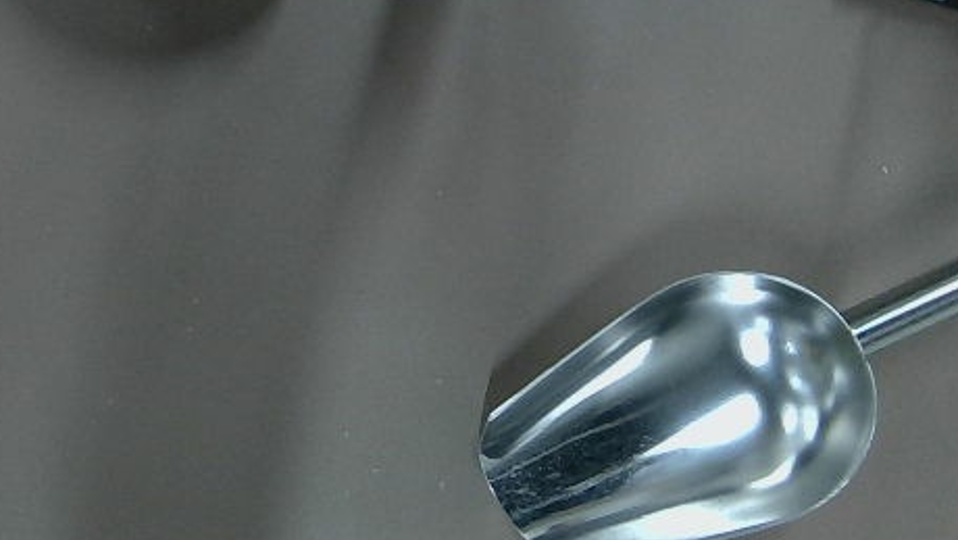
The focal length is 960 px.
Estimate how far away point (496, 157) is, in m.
0.397
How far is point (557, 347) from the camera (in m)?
0.394
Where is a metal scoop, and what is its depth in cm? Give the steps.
Location: (709, 420)
Opposite edges: (740, 274), (800, 515)
Size in pixels = √((800 − 740)² + (515 − 274)²) = 248 px
True size ≈ 9.1 cm
Depth = focal length × true size ÷ size in pixels = 960 × 9.1 ÷ 248 = 35.2 cm
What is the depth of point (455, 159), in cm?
39.7
